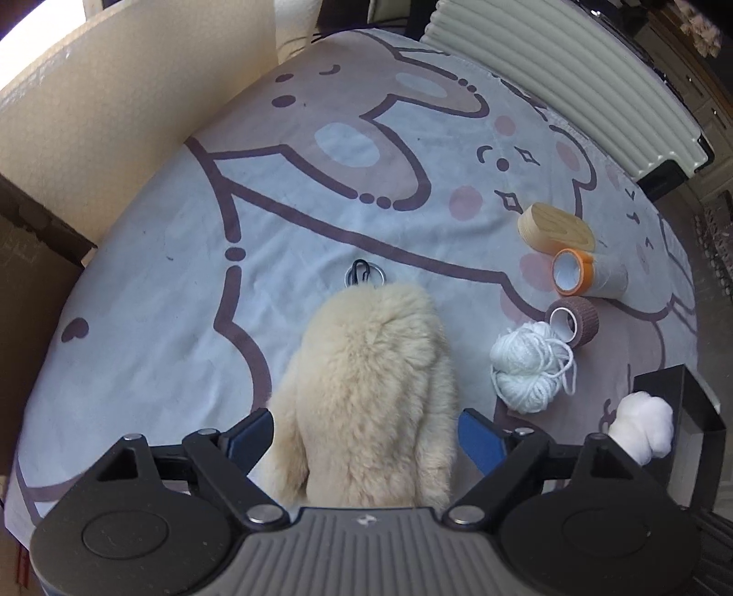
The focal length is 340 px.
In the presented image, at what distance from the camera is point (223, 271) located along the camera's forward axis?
0.231 m

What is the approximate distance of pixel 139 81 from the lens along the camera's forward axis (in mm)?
181

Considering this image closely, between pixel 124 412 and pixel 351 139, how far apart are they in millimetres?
297

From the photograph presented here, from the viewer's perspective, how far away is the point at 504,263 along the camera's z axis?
280 millimetres

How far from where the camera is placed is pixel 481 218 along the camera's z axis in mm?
286

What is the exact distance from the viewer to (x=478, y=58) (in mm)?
362

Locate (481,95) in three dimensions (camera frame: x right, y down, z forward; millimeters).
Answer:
(153, -316, 351)

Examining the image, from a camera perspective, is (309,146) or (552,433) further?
(309,146)

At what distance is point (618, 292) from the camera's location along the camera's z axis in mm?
275

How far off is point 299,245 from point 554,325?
22.0 centimetres

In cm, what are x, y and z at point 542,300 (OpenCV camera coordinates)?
(16.1, -3.2, 28.1)

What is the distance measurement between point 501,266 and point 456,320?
0.074 m

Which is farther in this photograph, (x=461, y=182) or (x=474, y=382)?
(x=461, y=182)

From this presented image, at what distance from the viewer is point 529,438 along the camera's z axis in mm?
93

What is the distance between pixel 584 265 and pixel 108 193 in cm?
42.6

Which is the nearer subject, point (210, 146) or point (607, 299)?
point (210, 146)

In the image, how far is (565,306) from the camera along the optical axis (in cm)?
24.7
